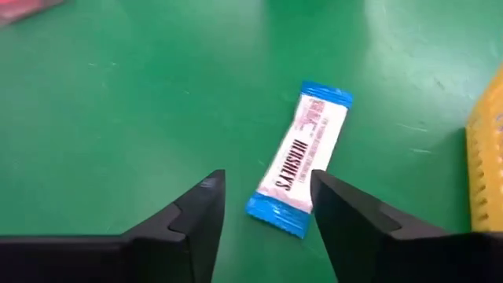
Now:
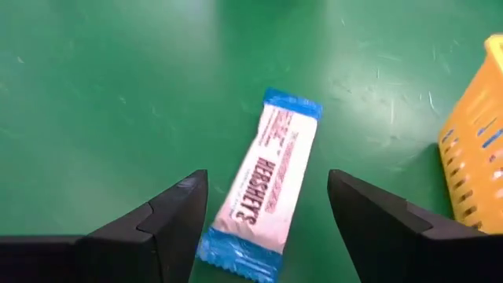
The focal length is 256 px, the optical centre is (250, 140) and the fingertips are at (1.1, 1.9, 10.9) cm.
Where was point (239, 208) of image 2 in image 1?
[277, 178]
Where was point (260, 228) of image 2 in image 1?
[293, 193]
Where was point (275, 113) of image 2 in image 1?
[310, 102]
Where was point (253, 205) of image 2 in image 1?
[288, 176]
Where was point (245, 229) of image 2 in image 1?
[282, 194]
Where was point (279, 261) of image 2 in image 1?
[307, 218]
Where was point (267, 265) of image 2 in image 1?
[298, 221]
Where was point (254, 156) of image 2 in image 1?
[290, 138]
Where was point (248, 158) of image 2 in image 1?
[286, 139]
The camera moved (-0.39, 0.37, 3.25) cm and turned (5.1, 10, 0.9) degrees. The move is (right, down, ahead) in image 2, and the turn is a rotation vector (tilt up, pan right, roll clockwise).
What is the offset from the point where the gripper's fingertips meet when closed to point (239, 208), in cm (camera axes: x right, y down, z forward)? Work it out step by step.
Match in image 1: (277, 178)
Lens distortion: small
Without the rotation = (277, 178) rotated by (-5.1, -10, -0.9) degrees = (233, 201)
Parallax in y = 201 - 208 = -7 px, too small to triangulate
Depth by eye ≈ 11.4 cm
Right of the camera = (x - centre x) × depth / focal length = (239 - 250) × 11.4 / 256 = -0.5 cm
Down from the camera = (y - centre y) × depth / focal length = (208 - 140) × 11.4 / 256 = 3.0 cm
From the fingertips = (right, down, depth) - fingertips = (-0.5, 3.0, 11.4) - (1.1, 1.9, 10.9) = (-1.6, 1.1, 0.5) cm
Between the fingers? maybe
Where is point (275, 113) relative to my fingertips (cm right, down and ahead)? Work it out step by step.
Match in image 1: (310, 102)
Lens distortion: small, but the parallax is too slight for a reliable depth
Depth by eye ≈ 14.5 cm
Right of the camera = (x - centre x) × depth / focal length = (275 - 250) × 14.5 / 256 = 1.4 cm
Down from the camera = (y - centre y) × depth / focal length = (113 - 140) × 14.5 / 256 = -1.5 cm
From the fingertips = (right, down, depth) - fingertips = (1.4, -1.5, 14.5) - (1.1, 1.9, 10.9) = (0.3, -3.4, 3.6) cm
Between the fingers? no
